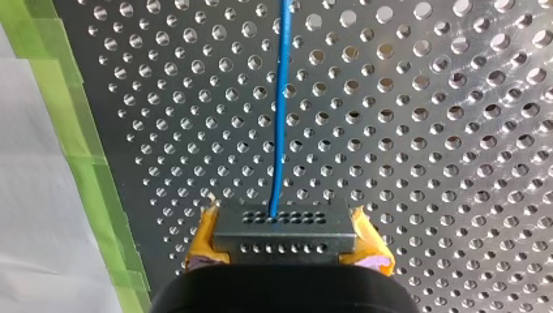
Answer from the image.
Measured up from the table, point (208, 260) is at 164 mm.
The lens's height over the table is 239 mm.
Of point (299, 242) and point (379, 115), point (379, 115) is lower.
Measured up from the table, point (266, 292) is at 187 mm.
